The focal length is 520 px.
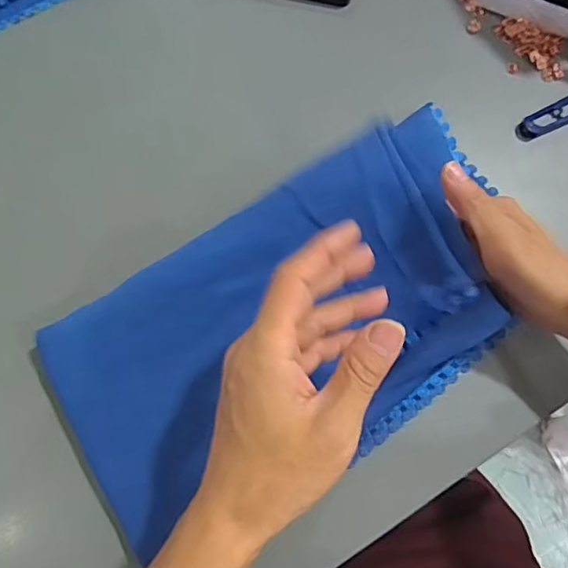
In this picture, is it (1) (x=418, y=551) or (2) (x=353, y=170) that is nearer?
(2) (x=353, y=170)

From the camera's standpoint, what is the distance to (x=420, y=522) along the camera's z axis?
45.9cm

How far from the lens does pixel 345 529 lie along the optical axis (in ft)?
1.171

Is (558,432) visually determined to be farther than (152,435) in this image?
Yes

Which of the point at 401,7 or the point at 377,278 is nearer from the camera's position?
the point at 377,278

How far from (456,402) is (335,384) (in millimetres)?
169

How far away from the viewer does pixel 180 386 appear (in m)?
0.359

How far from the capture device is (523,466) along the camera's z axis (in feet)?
3.387

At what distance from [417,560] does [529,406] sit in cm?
17.4

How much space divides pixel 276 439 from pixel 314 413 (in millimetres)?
21

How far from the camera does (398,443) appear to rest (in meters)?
0.374

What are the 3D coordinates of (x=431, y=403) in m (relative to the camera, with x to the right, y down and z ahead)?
(0.108, 0.087, 0.382)

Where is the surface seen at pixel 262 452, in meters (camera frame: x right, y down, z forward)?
(-0.010, 0.076, 0.239)

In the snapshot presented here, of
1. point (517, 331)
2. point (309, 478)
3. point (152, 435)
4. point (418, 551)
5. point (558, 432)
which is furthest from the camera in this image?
point (558, 432)

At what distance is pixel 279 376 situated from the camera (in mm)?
245

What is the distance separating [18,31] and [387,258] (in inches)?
15.58

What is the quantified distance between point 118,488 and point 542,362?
1.039 ft

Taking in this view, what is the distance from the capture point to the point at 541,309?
0.334 m

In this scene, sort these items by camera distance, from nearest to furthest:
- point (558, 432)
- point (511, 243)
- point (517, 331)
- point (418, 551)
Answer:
point (511, 243) → point (517, 331) → point (418, 551) → point (558, 432)

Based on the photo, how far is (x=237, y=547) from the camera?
0.786 ft

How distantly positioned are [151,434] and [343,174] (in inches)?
8.67

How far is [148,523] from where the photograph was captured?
33.7 cm

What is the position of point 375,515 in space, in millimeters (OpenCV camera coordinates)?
(62, 158, 363)
